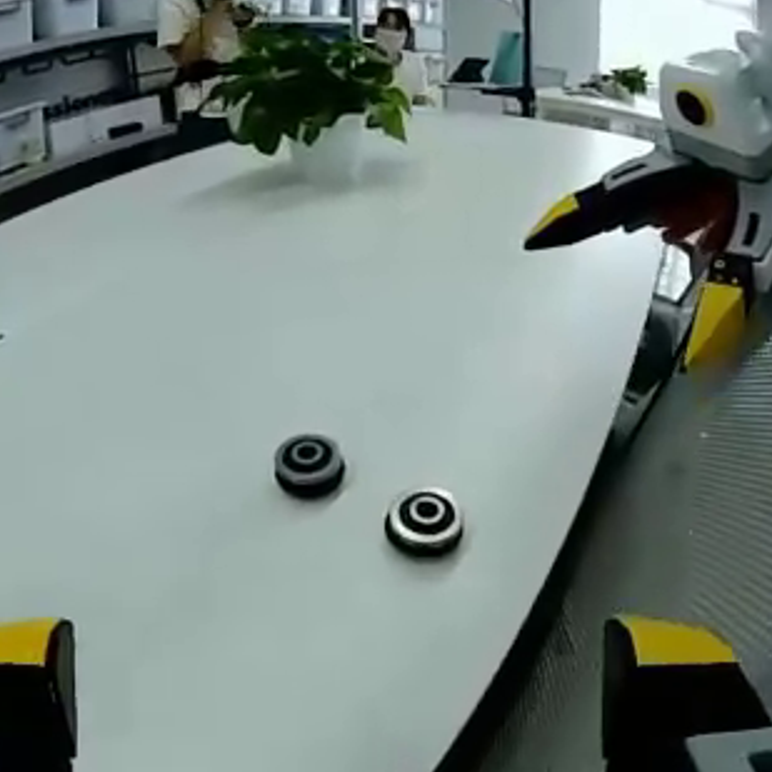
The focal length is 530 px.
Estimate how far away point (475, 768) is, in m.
0.21
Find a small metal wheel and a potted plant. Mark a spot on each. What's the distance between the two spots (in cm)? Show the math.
Small metal wheel: at (425, 515), depth ≈ 28.8 cm
Potted plant: at (298, 88), depth ≈ 79.0 cm
Difference across the image ≈ 59.3 cm
Depth difference = 79.0 - 28.8 = 50.2 cm
Total distance = √(difference across the image² + depth difference²) = √(59.3² + 50.2²) = 77.7 cm
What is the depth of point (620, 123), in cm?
273.3
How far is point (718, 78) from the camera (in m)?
0.19
